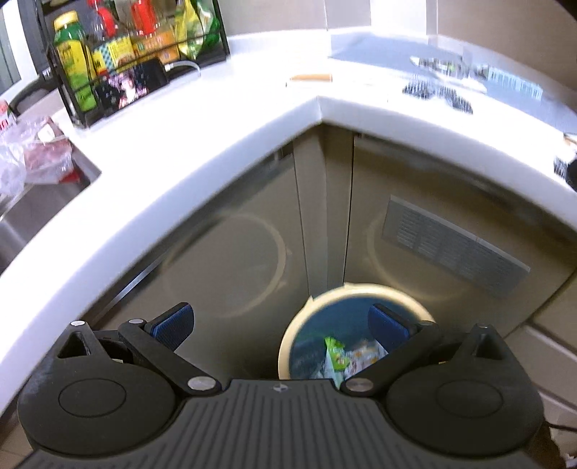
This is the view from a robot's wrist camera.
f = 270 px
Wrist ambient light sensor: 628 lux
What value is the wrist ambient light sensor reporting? 628 lux
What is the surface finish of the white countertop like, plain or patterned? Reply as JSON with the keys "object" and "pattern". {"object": "white countertop", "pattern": "plain"}
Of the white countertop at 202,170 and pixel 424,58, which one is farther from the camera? Pixel 424,58.
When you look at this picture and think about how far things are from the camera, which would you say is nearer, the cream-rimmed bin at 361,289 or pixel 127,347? Pixel 127,347.
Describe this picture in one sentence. A gripper with two dark jaws and blue tips is held in front of a kitchen corner with a white countertop, grey-beige cabinets, a rack of bottles at the upper left and a round bin on the floor.
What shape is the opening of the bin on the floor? The bin's opening is round.
